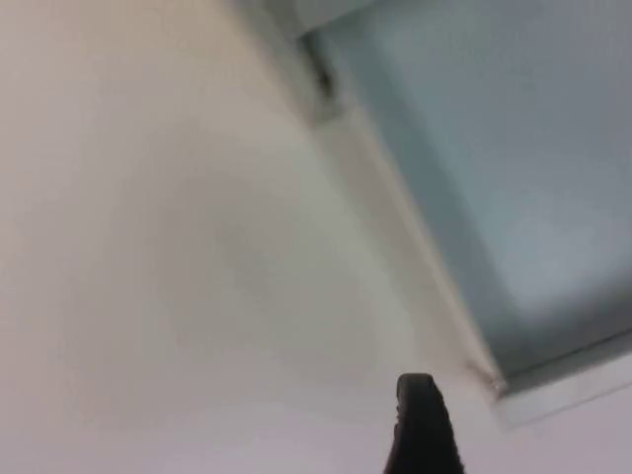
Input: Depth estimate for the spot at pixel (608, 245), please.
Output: 30.3 centimeters
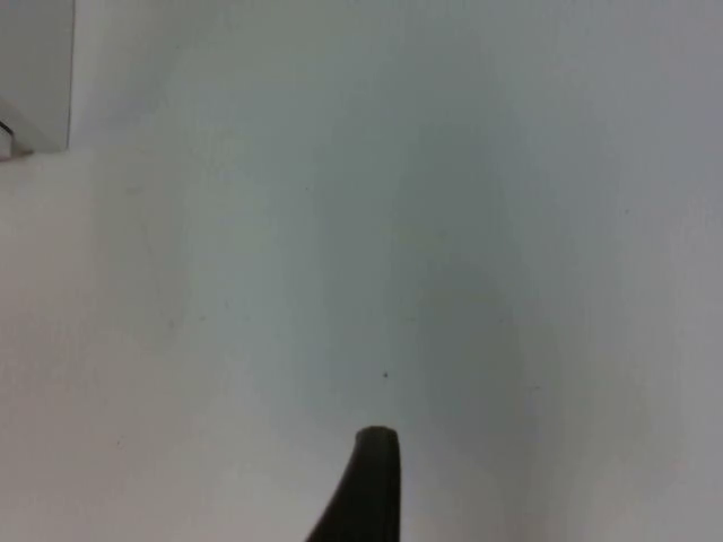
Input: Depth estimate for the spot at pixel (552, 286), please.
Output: 34.6 centimeters
